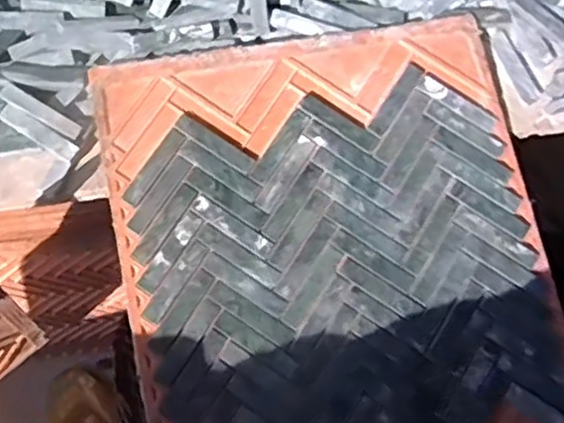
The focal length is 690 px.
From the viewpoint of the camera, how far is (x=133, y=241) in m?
0.470

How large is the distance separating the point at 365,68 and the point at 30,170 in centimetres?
26.1

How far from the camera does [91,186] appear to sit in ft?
1.634

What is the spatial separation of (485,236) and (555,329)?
7.7 cm

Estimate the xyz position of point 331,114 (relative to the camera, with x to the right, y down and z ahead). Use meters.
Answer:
(0.035, -0.071, 0.511)

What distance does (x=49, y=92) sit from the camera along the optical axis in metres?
0.497

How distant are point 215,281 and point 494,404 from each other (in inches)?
7.98

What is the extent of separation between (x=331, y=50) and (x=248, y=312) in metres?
0.203

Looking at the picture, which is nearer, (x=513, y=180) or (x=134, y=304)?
(x=134, y=304)

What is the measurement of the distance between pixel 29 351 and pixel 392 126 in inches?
15.43

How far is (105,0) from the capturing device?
0.510 metres

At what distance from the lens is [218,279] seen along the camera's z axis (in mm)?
473

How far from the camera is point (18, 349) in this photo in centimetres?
60.9

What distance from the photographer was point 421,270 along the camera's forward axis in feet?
1.634

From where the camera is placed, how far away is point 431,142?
520 millimetres

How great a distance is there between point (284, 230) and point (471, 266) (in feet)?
0.433

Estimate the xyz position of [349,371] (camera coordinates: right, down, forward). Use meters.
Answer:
(0.044, 0.107, 0.476)

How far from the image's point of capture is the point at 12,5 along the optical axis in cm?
50.1

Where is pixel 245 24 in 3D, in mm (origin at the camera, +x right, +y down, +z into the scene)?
(-30, -147, 540)

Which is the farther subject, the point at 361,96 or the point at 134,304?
the point at 361,96
